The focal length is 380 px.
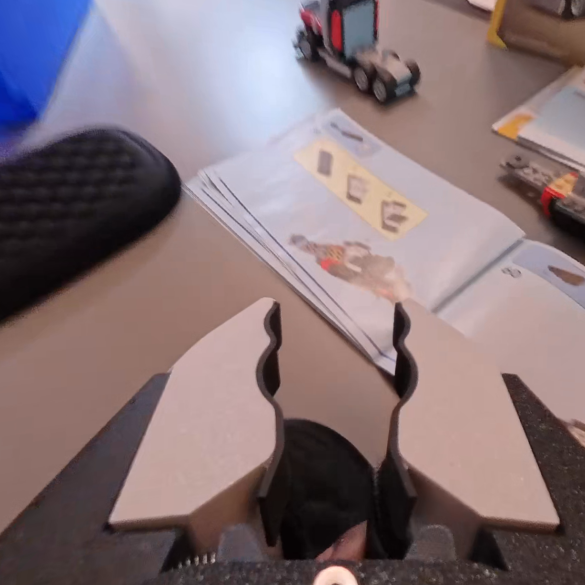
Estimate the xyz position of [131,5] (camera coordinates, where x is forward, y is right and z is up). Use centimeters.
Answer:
(52.1, -18.1, 33.3)

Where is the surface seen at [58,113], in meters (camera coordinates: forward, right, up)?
(0.392, -0.202, 0.155)

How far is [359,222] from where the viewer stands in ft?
0.834

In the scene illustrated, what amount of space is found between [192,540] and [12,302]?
0.237 metres

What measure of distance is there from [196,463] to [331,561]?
0.105 ft

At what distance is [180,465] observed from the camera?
7.1 cm

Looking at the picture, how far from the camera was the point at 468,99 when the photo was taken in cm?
32.1

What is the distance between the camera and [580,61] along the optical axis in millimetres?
322

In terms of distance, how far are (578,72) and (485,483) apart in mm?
403

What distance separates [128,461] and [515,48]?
0.453 metres

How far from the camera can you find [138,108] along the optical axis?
14.92 inches

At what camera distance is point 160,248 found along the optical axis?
26.8 cm

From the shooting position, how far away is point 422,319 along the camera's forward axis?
0.111m

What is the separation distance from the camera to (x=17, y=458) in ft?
0.646

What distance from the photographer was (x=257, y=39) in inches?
17.02

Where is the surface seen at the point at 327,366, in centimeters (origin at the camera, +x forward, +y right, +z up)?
(19.7, 2.1, -4.0)
